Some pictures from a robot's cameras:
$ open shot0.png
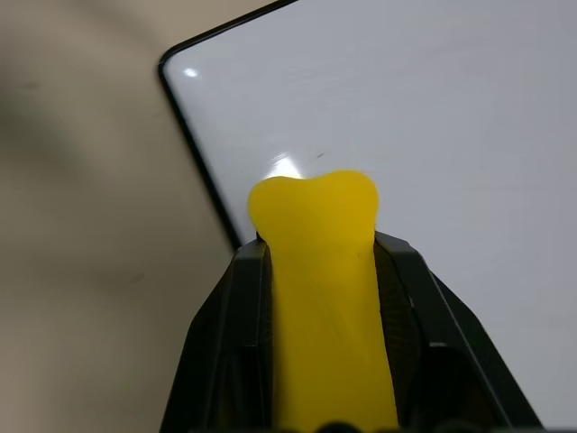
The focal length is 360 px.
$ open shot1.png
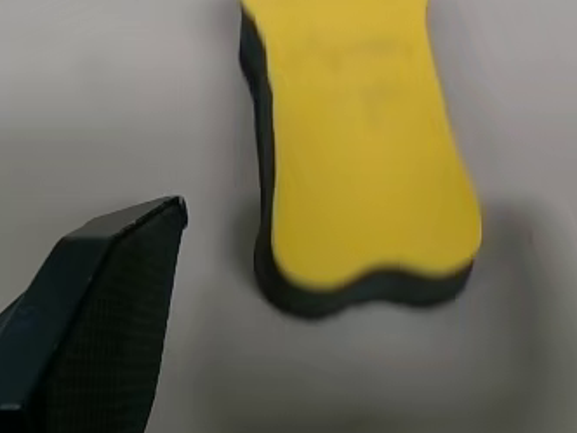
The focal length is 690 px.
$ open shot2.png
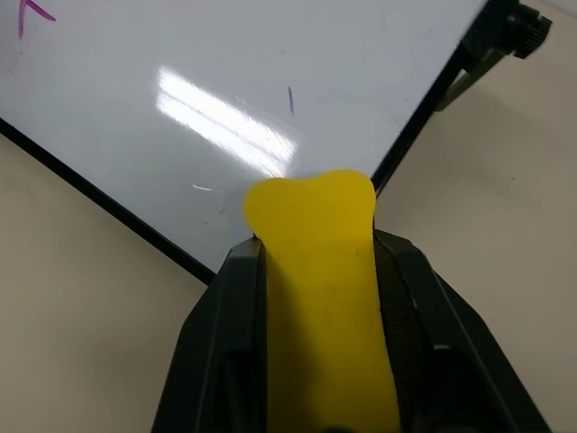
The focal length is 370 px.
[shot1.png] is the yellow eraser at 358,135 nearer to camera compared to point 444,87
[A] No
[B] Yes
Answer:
[B] Yes
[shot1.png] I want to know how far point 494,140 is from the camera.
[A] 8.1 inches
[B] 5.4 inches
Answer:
[B] 5.4 inches
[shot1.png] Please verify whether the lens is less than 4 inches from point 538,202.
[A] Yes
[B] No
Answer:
[B] No
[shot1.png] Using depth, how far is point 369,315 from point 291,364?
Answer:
0.7 inches
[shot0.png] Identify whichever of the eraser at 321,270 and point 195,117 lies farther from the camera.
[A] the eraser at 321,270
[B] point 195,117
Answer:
[B] point 195,117
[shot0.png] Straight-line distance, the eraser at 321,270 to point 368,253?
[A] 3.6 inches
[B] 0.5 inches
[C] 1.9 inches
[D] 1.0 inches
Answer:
[B] 0.5 inches
